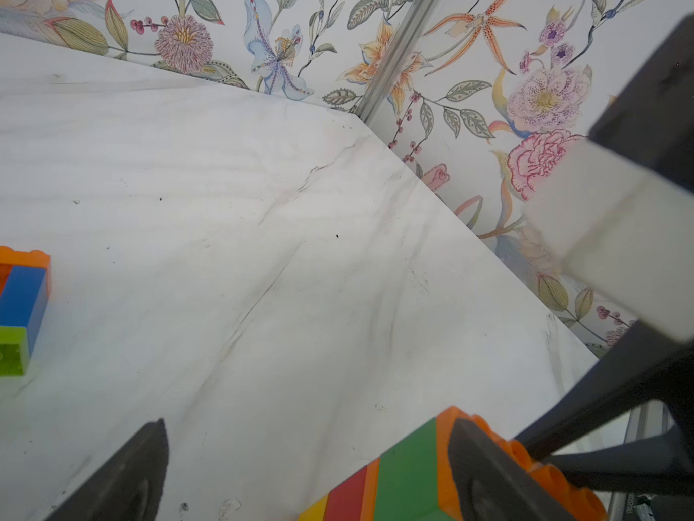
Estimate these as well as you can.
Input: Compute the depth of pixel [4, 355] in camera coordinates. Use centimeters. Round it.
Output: 16 centimeters.
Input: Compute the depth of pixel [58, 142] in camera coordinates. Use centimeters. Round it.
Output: 29 centimeters.
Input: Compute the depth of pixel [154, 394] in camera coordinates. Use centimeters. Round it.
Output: 20 centimeters.
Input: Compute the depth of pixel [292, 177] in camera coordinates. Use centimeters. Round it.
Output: 46 centimeters.
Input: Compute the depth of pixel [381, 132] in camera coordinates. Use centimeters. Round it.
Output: 87 centimeters.
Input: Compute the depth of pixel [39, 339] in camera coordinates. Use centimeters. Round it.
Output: 18 centimeters.
